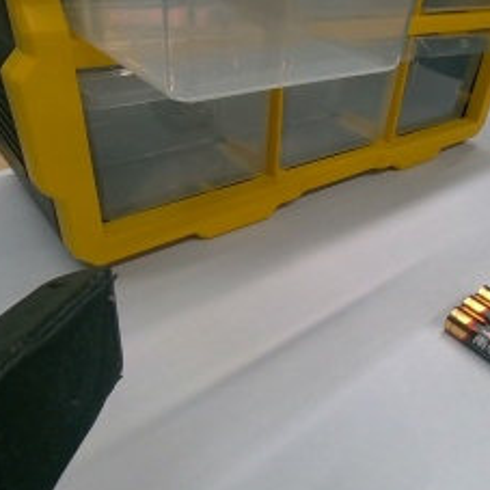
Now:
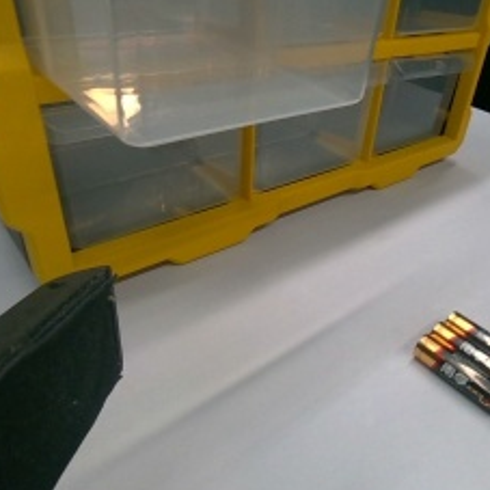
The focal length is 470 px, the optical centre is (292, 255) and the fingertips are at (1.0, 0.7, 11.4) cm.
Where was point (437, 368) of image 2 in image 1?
[469, 340]
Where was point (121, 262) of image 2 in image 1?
[148, 235]
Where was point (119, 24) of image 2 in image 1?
out of view
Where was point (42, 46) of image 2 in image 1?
[81, 7]
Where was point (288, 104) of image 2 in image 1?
[323, 69]
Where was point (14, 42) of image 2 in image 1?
[54, 4]
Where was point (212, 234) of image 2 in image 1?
[237, 209]
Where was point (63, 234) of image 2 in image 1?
[95, 203]
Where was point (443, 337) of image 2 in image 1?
[474, 310]
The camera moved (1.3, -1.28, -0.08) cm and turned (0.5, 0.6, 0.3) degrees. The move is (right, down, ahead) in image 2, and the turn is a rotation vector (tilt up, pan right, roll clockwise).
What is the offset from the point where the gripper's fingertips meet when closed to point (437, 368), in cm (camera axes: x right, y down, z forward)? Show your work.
Same point in image 1: (469, 340)
Lens distortion: small
With the camera's turn undone = (469, 340) rotated by (-0.5, -0.6, -0.3) degrees = (464, 343)
Parallax in x = 464 − 437 = 27 px
Pixels from centre = 464 − 292 = 172 px
Depth = (focal length × move right − pixels from centre × move ahead) / parallax = (470 × 1.3 − 172 × (-0.08)) / 27 = (611 − (-13.76)) / 27 = 624.76 / 27 = 23.1 cm
Right of the camera = (x − centre x) × depth / focal length = (437 − 292) × 23.1 / 470 = 7.1 cm
Down from the camera = (y − centre y) × depth / focal length = (368 − 255) × 23.1 / 470 = 5.6 cm
Offset = (right, down, depth) − fingertips = (7.1, 5.6, 23.1) − (1.0, 0.7, 11.4) = (6.1, 4.9, 11.7) cm
Between the fingers? no
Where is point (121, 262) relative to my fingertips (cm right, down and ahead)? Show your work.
Same point in image 1: (148, 235)
Lens distortion: small
With the camera's turn undone = (148, 235) rotated by (-0.5, -0.6, -0.3) degrees = (143, 240)
Parallax in x = 143 − 121 = 22 px
Pixels from centre = 143 − 292 = -149 px
Depth = (focal length × move right − pixels from centre × move ahead) / parallax = (470 × 1.3 − (-149) × (-0.08)) / 22 = (611 − 11.92) / 22 = 599.08 / 22 = 27.2 cm
Right of the camera = (x − centre x) × depth / focal length = (121 − 292) × 27.2 / 470 = -9.9 cm
Down from the camera = (y − centre y) × depth / focal length = (262 − 255) × 27.2 / 470 = 0.4 cm
Offset = (right, down, depth) − fingertips = (-9.9, 0.4, 27.2) − (1.0, 0.7, 11.4) = (-10.9, -0.3, 15.8) cm
Between the fingers? no
